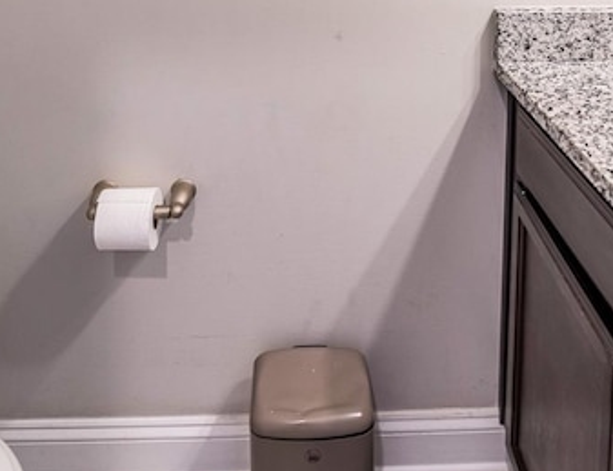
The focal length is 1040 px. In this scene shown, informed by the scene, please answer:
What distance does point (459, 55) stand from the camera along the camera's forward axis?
5.85 ft

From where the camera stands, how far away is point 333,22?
5.77 feet

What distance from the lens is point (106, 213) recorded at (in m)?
1.73

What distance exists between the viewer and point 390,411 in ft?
6.68

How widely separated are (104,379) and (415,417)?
0.60m

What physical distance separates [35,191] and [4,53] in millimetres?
253

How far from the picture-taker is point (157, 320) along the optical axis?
1.95 m

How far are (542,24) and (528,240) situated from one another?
0.37m

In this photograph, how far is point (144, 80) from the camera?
5.89 ft

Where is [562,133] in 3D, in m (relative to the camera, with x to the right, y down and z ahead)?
(0.33, -0.13, 1.33)

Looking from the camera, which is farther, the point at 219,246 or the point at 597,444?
the point at 219,246

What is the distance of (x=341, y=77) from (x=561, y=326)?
61 centimetres

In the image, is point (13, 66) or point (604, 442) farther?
point (13, 66)

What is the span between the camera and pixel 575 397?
4.45 feet

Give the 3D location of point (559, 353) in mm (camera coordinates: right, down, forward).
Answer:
(349, 162, 1453)

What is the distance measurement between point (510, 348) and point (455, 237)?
221 millimetres

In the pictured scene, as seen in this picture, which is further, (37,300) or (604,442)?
(37,300)

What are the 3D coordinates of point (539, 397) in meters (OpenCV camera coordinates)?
(0.36, 0.25, 1.61)

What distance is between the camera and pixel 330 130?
1.83m

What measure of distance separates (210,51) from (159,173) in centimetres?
24

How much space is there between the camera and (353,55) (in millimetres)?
1779
